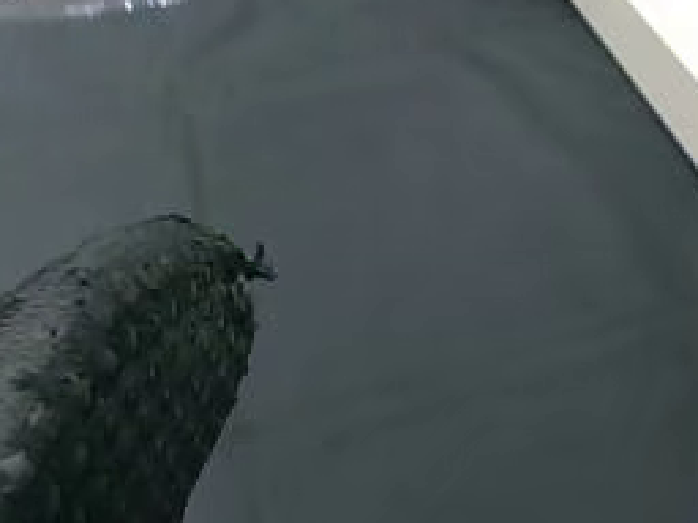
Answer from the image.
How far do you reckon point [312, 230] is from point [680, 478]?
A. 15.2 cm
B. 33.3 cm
A.
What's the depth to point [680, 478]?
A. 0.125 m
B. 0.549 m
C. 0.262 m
C.
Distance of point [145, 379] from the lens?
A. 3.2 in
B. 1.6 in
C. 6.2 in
A.
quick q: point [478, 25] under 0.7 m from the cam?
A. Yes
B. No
A.
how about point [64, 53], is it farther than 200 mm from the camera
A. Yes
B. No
A.
